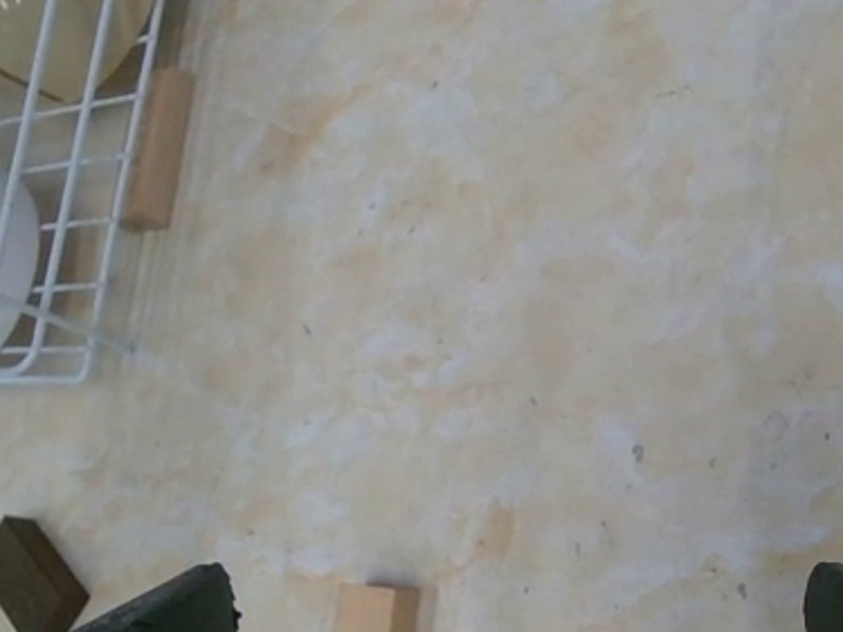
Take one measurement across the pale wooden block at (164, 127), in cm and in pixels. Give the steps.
True size ≈ 7.8 cm
Edge pixels: (143, 230), (176, 69)
Apparent size = √((176 - 143)² + (230 - 69)²) = 164 px
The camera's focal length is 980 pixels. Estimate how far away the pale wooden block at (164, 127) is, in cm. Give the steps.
Depth = focal length × true size / apparent size = 980 × 7.8 / 164 = 46.6 cm
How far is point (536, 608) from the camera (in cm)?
32.5
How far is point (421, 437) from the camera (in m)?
0.360
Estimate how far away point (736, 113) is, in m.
0.328
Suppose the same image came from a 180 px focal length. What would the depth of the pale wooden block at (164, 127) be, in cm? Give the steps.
Depth = focal length × true size / apparent size = 180 × 7.8 / 164 = 8.6 cm
